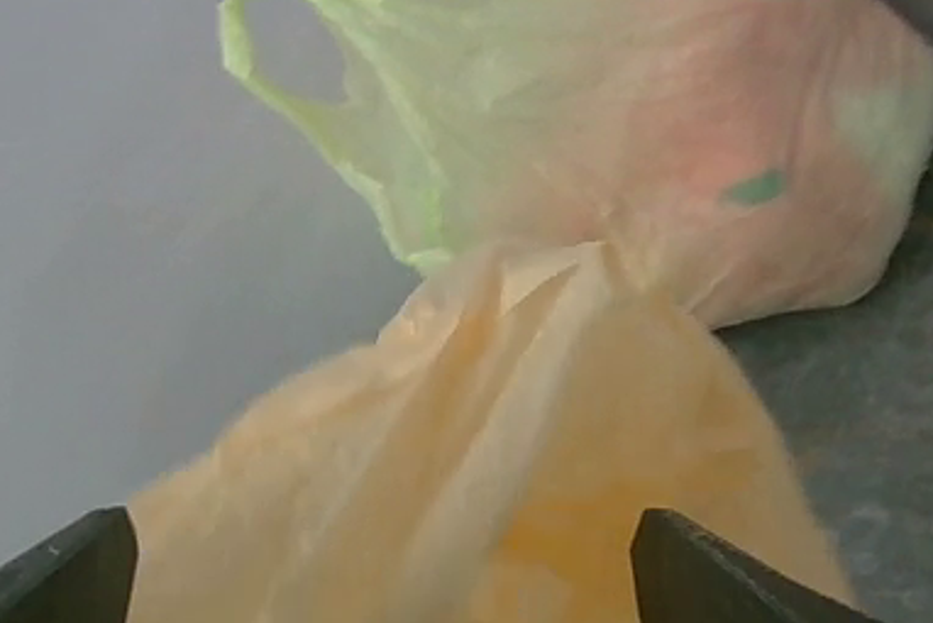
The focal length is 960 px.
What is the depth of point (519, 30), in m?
0.478
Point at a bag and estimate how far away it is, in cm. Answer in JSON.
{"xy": [641, 74], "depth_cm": 47.9}
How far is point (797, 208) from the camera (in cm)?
49.2
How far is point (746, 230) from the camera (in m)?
0.501
